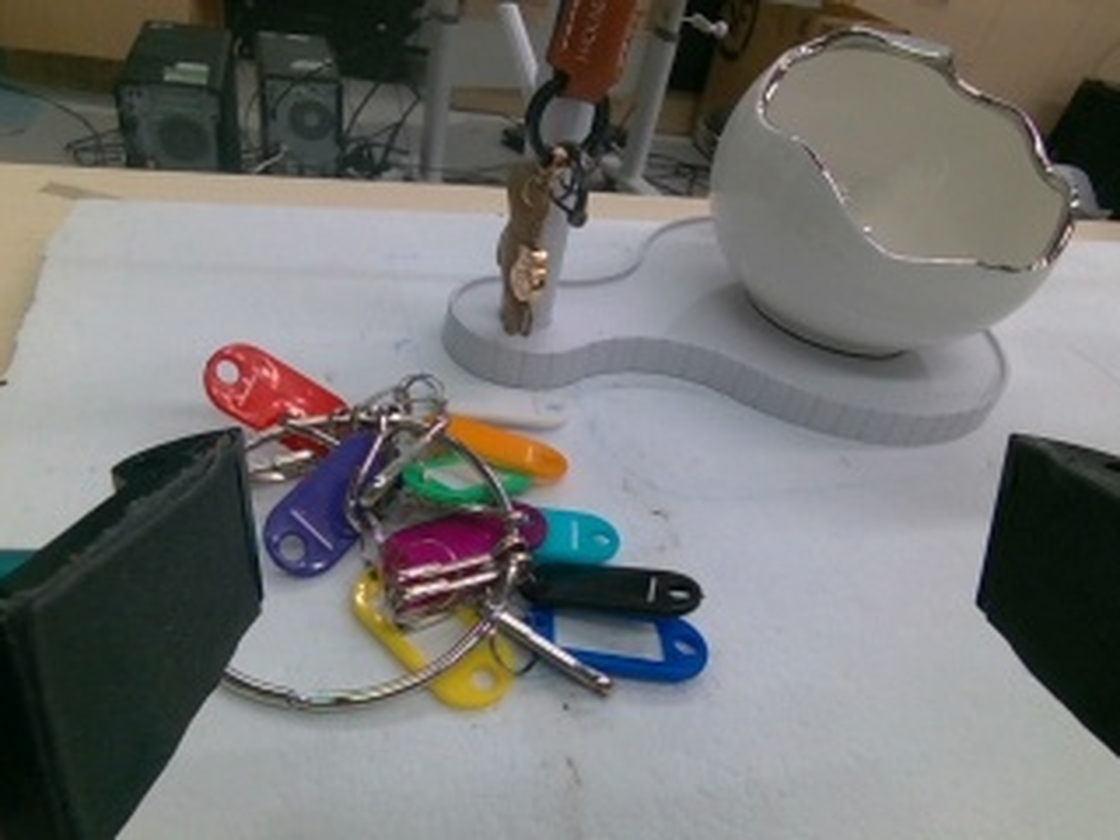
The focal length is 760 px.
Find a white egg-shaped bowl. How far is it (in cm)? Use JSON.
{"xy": [890, 190], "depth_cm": 34.8}
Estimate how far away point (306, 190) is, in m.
0.42
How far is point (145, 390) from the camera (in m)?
0.24
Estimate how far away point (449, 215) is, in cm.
37.8
